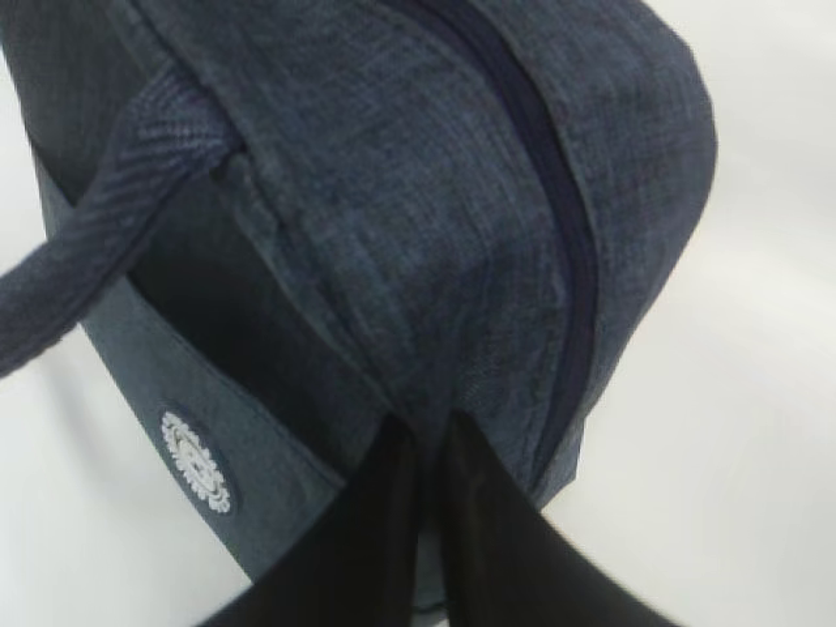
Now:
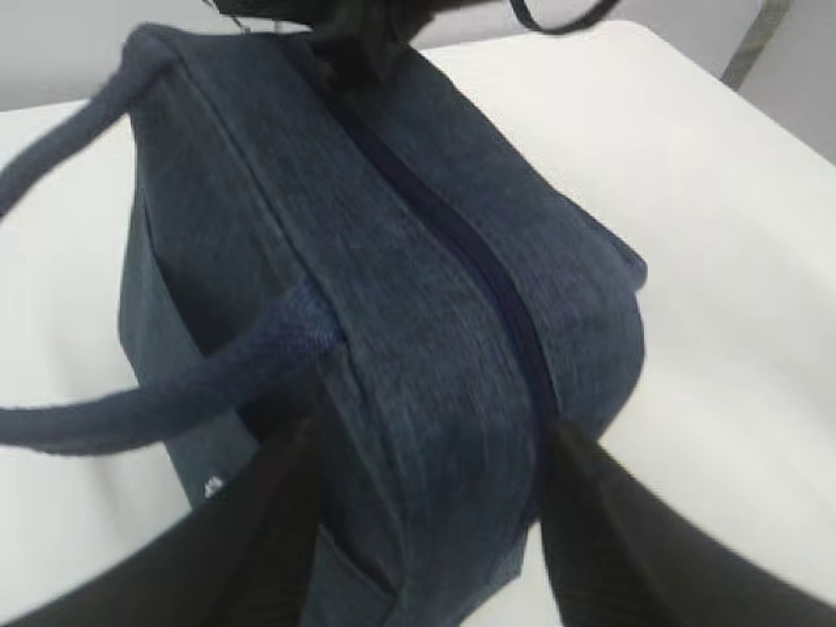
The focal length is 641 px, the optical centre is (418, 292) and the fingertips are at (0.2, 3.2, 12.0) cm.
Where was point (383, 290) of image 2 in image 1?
[307, 91]
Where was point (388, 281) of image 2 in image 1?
[316, 79]
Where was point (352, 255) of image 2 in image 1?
[255, 49]
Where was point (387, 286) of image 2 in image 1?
[314, 86]
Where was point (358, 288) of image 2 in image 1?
[264, 84]
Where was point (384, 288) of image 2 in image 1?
[309, 88]
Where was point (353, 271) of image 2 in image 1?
[256, 66]
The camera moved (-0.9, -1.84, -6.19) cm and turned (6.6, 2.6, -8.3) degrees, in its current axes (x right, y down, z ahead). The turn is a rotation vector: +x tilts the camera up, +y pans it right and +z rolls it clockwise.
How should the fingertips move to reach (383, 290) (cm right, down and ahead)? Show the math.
Same point in image 1: (307, 91)
Lens distortion: small
Without the rotation = (307, 91) rotated by (-6.6, -2.6, 8.3) degrees = (305, 153)
Shift in y = 153 - 290 = -137 px
Pixels from centre = 153 - 292 = -139 px
Depth = (focal length × move down - pixels from centre × move ahead) / shift = (641 × (-1.84) - (-139) × (-6.19)) / (-137) = (-1179.44 - 860.41) / (-137) = -2039.85 / (-137) = 14.9 cm
Right of the camera = (x - centre x) × depth / focal length = (383 - 418) × 14.9 / 641 = -0.8 cm
Down from the camera = (y - centre y) × depth / focal length = (290 - 292) × 14.9 / 641 = 0.0 cm
From the fingertips = (right, down, depth) - fingertips = (-0.8, 0.0, 14.9) - (0.2, 3.2, 12.0) = (-1.0, -3.2, 2.9) cm
Would the fingertips close on that exact spot? no
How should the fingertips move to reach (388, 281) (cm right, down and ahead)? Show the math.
Same point in image 1: (316, 79)
Lens distortion: small
Without the rotation = (316, 79) rotated by (-6.6, -2.6, 8.3) degrees = (316, 143)
Shift in y = 143 - 281 = -138 px
Pixels from centre = 143 - 292 = -149 px
Depth = (focal length × move down - pixels from centre × move ahead) / shift = (641 × (-1.84) - (-149) × (-6.19)) / (-138) = (-1179.44 - 922.31) / (-138) = -2101.75 / (-138) = 15.2 cm
Right of the camera = (x - centre x) × depth / focal length = (388 - 418) × 15.2 / 641 = -0.7 cm
Down from the camera = (y - centre y) × depth / focal length = (281 - 292) × 15.2 / 641 = -0.3 cm
From the fingertips = (right, down, depth) - fingertips = (-0.7, -0.3, 15.2) - (0.2, 3.2, 12.0) = (-0.9, -3.5, 3.2) cm
Would the fingertips close on that exact spot? no
